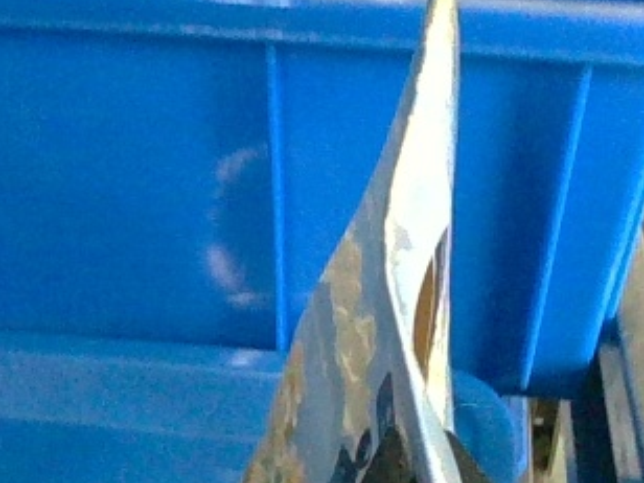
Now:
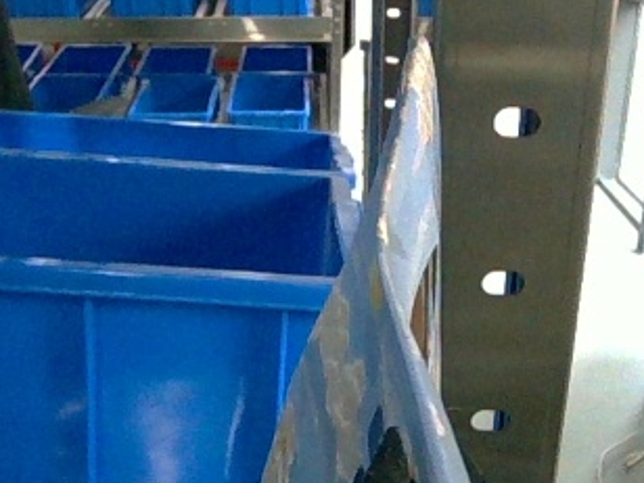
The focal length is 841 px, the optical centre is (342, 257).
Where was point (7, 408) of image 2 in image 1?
[163, 198]
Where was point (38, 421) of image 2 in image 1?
[207, 215]
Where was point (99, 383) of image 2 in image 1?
[290, 166]
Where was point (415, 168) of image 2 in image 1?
moved
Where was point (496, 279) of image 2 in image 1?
out of view
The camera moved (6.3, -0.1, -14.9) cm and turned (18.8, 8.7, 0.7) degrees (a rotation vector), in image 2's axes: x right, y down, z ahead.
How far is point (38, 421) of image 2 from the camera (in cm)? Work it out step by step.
Match in image 1: (207, 215)
Lens distortion: small
With the camera's turn undone = (207, 215) rotated by (-18.8, -8.7, -0.7) degrees = (63, 504)
Shift in y = 504 - 421 = 83 px
Pixels from centre = 504 - 257 = 247 px
Depth = (focal length * move down - pixels from centre * move ahead) / shift = (841 * (-0.1) - 247 * (-14.9)) / 83 = (-84.1 - (-3680.3)) / 83 = 3596.2 / 83 = 43.3 cm
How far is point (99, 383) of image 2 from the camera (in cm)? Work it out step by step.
Match in image 1: (290, 166)
Lens distortion: small
With the camera's turn undone = (290, 166) rotated by (-18.8, -8.7, -0.7) degrees = (157, 448)
Shift in y = 448 - 383 = 65 px
Pixels from centre = 448 - 257 = 191 px
Depth = (focal length * move down - pixels from centre * move ahead) / shift = (841 * (-0.1) - 191 * (-14.9)) / 65 = (-84.1 - (-2845.9)) / 65 = 2761.8 / 65 = 42.5 cm
